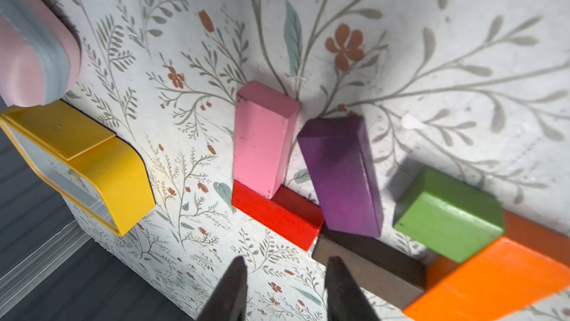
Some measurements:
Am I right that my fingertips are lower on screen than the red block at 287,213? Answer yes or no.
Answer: yes
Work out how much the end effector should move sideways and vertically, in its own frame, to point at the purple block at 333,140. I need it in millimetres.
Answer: right: 17mm, up: 38mm
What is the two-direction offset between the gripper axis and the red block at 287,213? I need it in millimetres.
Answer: left: 3mm, down: 21mm
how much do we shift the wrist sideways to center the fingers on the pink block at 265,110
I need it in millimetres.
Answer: left: 12mm
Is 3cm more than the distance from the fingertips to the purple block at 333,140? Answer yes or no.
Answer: no
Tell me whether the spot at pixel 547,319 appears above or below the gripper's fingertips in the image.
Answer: below
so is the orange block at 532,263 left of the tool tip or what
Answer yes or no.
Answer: no
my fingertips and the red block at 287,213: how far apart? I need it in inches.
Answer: 2.1in
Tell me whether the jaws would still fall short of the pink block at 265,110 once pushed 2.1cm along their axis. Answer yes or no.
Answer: yes
